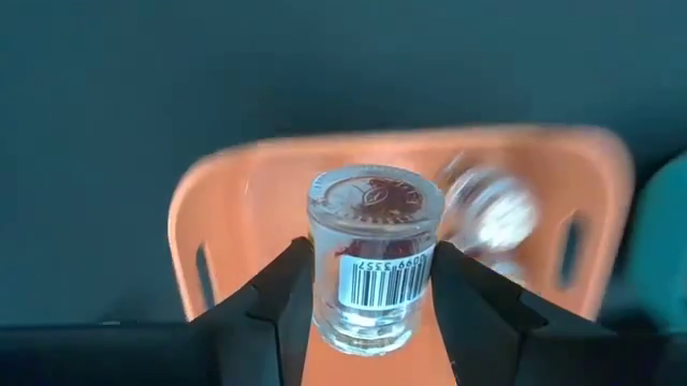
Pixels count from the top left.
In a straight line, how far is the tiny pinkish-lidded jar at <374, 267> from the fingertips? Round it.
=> 1in
